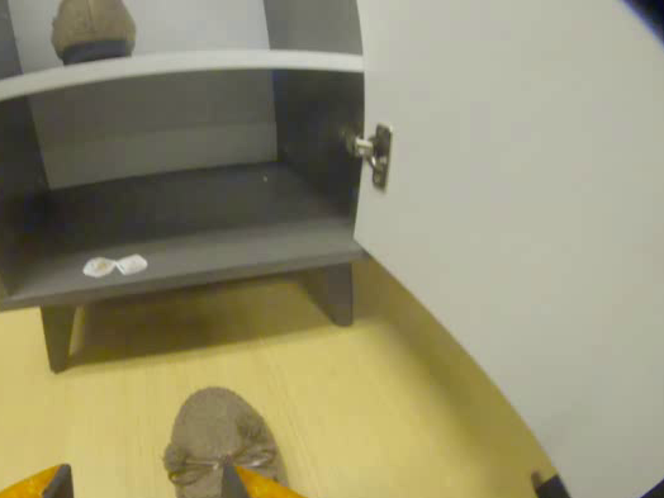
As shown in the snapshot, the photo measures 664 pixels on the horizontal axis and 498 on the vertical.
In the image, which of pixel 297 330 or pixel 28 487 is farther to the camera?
pixel 297 330

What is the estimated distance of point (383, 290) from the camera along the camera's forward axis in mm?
588

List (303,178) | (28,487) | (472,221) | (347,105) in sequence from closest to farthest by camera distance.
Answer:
(28,487)
(472,221)
(347,105)
(303,178)

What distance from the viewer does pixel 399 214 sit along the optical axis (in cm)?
35.3

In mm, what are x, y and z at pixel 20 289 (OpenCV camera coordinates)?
(-265, 34, 284)

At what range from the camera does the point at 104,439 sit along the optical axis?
296 mm

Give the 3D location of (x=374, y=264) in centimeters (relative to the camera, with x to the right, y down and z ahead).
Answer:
(6.7, 2.5, 64.8)

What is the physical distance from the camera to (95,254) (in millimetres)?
353

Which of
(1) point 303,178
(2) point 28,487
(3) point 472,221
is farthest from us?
(1) point 303,178

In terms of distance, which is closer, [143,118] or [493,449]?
[493,449]

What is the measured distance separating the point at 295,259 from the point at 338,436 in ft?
0.638

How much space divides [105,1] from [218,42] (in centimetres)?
29.4

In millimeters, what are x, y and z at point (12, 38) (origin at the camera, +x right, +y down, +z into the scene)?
(-355, -344, 358)

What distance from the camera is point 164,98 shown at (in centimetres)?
52.7

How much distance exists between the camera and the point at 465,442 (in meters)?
0.375

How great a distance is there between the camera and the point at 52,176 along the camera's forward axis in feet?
1.637

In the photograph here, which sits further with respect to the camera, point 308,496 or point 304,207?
point 304,207

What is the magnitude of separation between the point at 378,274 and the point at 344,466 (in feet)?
1.141

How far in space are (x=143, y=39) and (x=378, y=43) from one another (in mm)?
343

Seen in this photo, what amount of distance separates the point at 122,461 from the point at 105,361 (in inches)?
5.68

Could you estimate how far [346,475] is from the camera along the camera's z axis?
320mm

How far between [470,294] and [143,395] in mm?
318

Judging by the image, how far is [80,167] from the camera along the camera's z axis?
1.698ft
